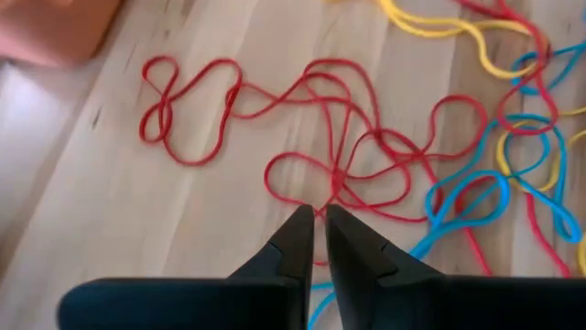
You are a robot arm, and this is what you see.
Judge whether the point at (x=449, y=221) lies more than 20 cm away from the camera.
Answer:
no
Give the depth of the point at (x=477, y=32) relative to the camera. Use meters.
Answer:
0.184
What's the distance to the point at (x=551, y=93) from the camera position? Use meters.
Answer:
0.174
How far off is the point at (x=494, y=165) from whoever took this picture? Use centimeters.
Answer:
16.6
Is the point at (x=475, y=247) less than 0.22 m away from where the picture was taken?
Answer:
yes
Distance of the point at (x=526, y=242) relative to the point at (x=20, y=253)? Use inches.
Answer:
11.1
